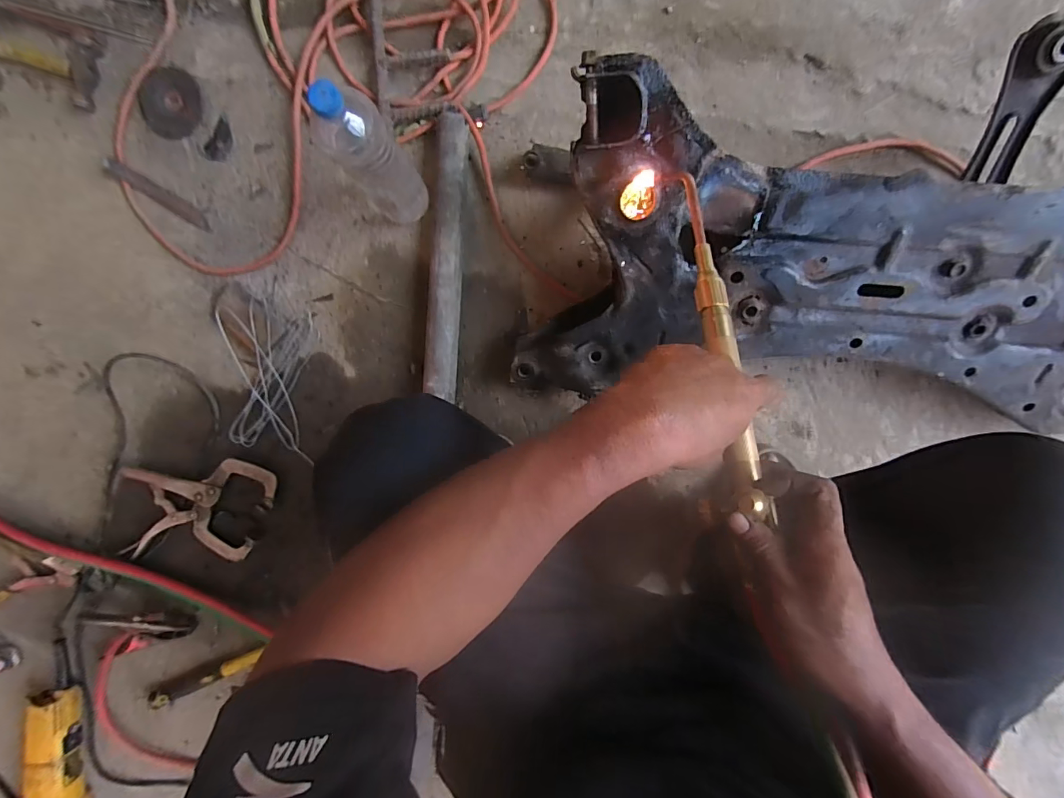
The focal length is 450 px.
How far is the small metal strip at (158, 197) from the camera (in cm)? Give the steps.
Edges: (104, 160), (209, 225)
Real span ≈ 19.3 cm
Span in pixels = sqrt((209 - 104)^2 + (225 - 160)^2) = 123 px
Distance = focal length * real span / span in pixels = 450 * 19.3 / 123 = 70.6 cm
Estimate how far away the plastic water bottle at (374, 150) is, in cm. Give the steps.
Edges: (309, 85), (425, 213)
Real span ≈ 21.6 cm
Span in pixels = sqrt((425 - 309)^2 + (213 - 85)^2) = 173 px
Distance = focal length * real span / span in pixels = 450 * 21.6 / 173 = 56.2 cm
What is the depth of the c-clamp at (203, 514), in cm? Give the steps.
Edges: (123, 478), (260, 466)
Real span ≈ 21.8 cm
Span in pixels = sqrt((260 - 123)^2 + (478 - 466)^2) = 138 px
Distance = focal length * real span / span in pixels = 450 * 21.8 / 138 = 71.1 cm
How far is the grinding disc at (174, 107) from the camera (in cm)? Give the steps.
Edges: (170, 66), (170, 140)
Real span ≈ 11.4 cm
Span in pixels = 140 - 66 = 74 px
Distance = focal length * real span / span in pixels = 450 * 11.4 / 74 = 69.3 cm
